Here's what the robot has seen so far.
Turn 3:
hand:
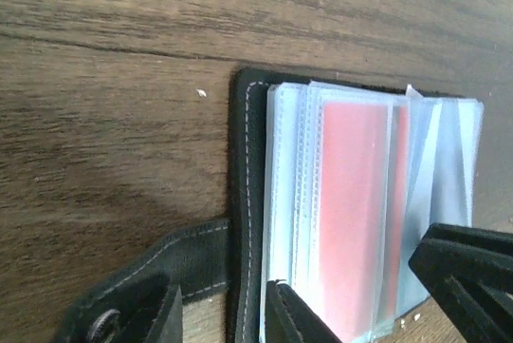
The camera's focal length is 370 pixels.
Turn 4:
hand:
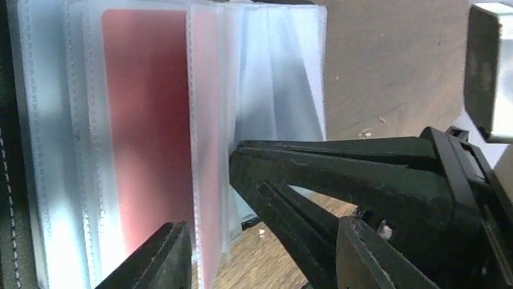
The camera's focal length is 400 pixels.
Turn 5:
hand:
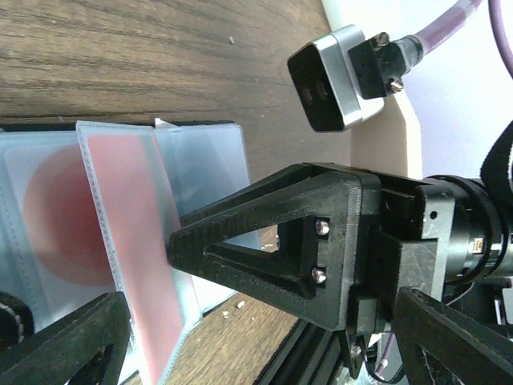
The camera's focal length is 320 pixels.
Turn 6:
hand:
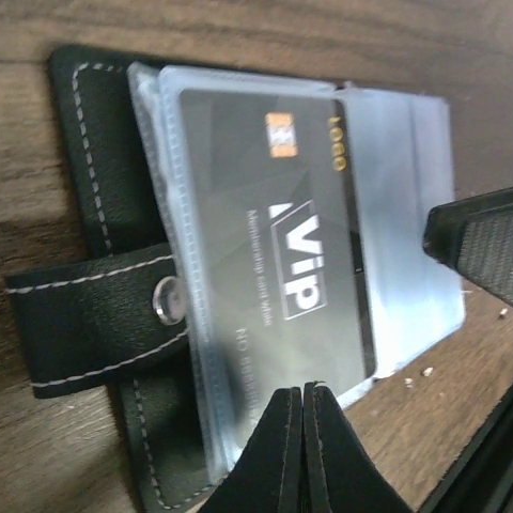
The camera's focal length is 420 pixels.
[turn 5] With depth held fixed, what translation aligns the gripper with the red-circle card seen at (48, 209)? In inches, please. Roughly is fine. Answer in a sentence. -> Lining the jaws up with the red-circle card seen at (48, 209) requires a translation of 3 in to the left and 1 in up.
